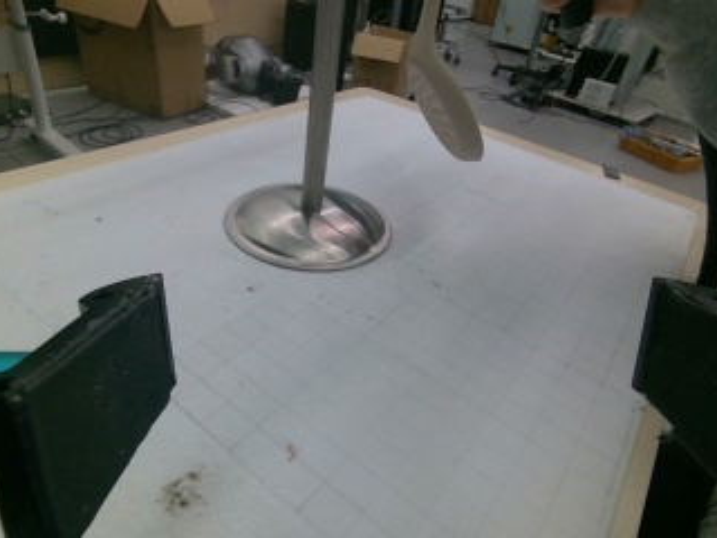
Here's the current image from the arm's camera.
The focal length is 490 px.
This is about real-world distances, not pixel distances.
the point at (240, 88) to the point at (532, 79) straight line: 84.9 inches
the point at (16, 341) or the point at (375, 245) nearer camera: The point at (16, 341)
the point at (588, 75) depth (from camera): 131.2 inches
the point at (532, 79) camera range: 136.9 inches
